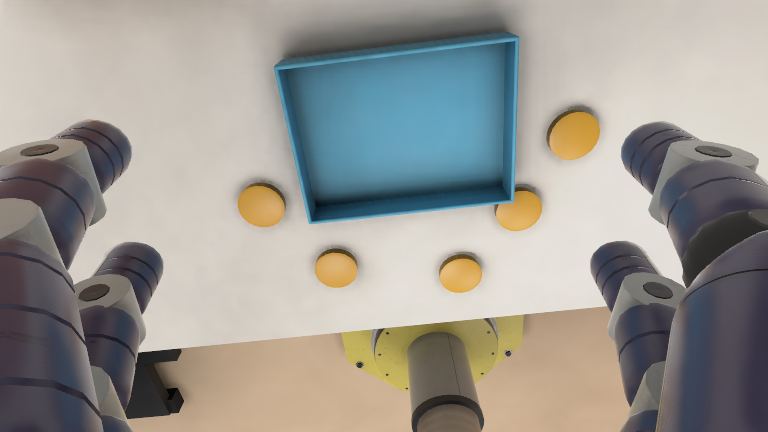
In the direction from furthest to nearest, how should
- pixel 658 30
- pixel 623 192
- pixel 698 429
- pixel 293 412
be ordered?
pixel 293 412 > pixel 623 192 > pixel 658 30 > pixel 698 429

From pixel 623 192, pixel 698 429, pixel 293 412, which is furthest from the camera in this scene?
pixel 293 412

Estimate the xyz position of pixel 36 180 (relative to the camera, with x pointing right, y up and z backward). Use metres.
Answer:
(-0.099, 0.010, -0.125)

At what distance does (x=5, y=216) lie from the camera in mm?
103

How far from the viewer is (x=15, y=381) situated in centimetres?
6.3

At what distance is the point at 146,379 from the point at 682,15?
1.60m

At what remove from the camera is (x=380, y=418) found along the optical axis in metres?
1.62

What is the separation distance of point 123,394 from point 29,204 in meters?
0.07

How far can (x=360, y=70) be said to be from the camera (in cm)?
31.2

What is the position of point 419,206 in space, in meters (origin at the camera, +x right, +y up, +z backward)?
(0.028, 0.007, -0.343)

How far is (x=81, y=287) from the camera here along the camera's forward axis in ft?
0.58

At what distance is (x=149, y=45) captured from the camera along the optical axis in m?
0.30

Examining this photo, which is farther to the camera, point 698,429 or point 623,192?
point 623,192

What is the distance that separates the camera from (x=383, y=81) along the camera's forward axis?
0.32 metres

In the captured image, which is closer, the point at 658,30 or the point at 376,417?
the point at 658,30

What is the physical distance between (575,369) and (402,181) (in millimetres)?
1440

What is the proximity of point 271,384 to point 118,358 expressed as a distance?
150.3 centimetres

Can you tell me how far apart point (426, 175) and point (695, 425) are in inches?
11.68

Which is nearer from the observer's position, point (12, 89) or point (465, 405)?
point (12, 89)

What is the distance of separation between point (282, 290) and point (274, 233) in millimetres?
61

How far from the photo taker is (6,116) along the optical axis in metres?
0.33

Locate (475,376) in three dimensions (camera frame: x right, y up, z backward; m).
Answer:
(0.269, -0.472, -1.294)

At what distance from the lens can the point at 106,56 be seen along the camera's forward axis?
308mm
